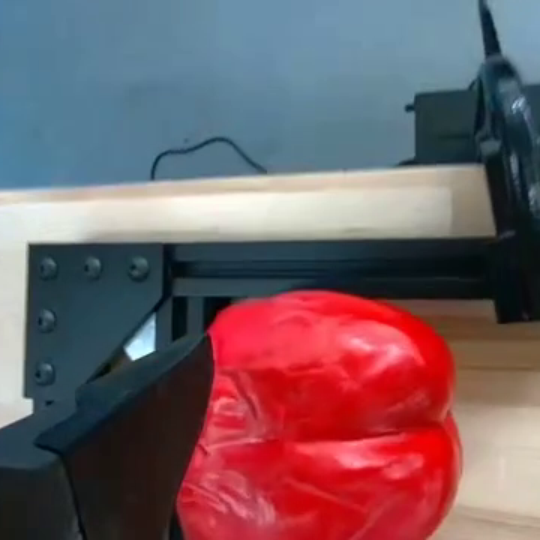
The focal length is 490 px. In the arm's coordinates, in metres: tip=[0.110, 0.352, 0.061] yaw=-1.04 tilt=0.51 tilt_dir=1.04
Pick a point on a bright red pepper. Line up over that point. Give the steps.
Bright red pepper: pixel (333, 414)
Spot straight below the gripper: (387, 358)
Offset right in the image ≈ -0.012 m
Offset up in the image ≈ -0.013 m
Image right, in the arm's axes = (cos(yaw), sin(yaw)) = (cos(-1.04), sin(-1.04)) = (0.506, -0.862)
Image up, in the arm's axes = (-sin(yaw), cos(yaw)) = (0.862, 0.506)
Move = offset right × image right + offset up × image up = -0.012 × (0.506, -0.862) + (-0.013) × (0.862, 0.506) = (-0.017, 0.004) m
Target = tip + move = (0.110, 0.352) + (-0.017, 0.004) = (0.093, 0.356) m
Length of the move = √((-0.017)² + 0.004²) = 0.017 m
Lined up before the move (within 0.02 m)? 0.017 < 0.02, so yes
